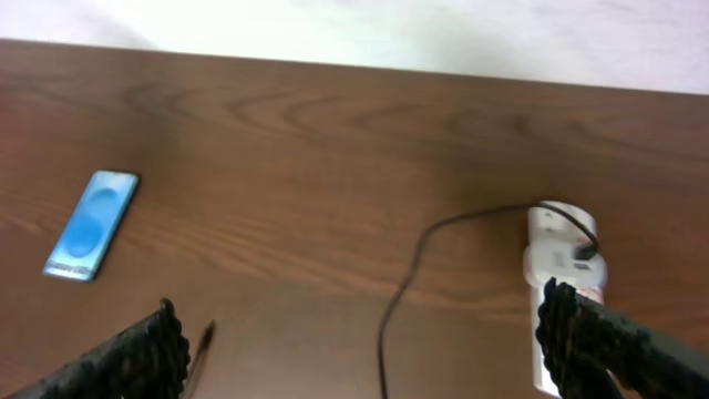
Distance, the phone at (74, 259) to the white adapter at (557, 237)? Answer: approx 60.1 centimeters
